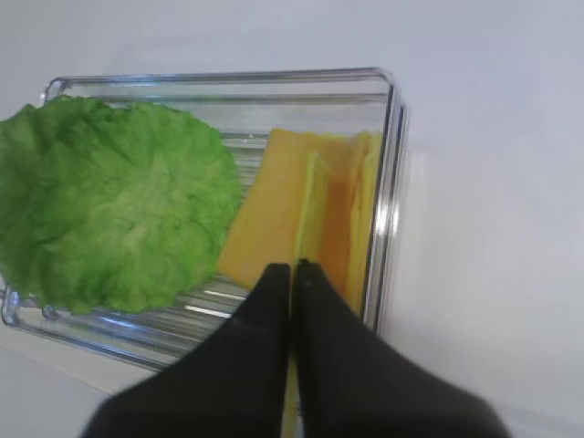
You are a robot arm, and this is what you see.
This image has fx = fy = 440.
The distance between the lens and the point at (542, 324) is eight inches.
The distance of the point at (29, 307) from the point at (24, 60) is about nine inches.
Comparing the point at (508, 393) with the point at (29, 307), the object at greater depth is the point at (29, 307).
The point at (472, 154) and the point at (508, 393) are four inches apart.
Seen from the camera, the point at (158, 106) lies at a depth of ten inches.
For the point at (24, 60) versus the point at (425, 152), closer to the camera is the point at (425, 152).
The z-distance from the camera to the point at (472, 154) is nine inches.
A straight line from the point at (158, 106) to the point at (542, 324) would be nine inches long.
